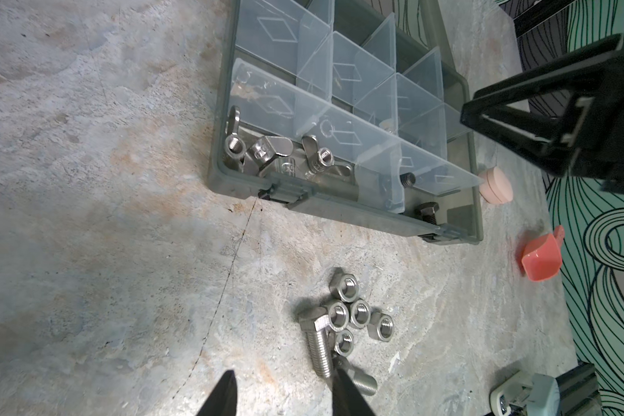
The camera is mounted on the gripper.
State whether the silver screw at 313,319 appears to the right or left of the fingertips in the image.
a) left
b) right
b
In the frame, is the smoky grey-green plastic organizer case at 326,73 left or right of the gripper jaws?
a) left
b) right
b
Tell me whether the silver screw at 313,319 needs to go down or up in the image to reach the smoky grey-green plastic organizer case at 326,73.
a) down
b) up
b
Does a 20cm forward stroke of the gripper carry the fingertips past the silver screw at 313,319?
a) No
b) Yes
b
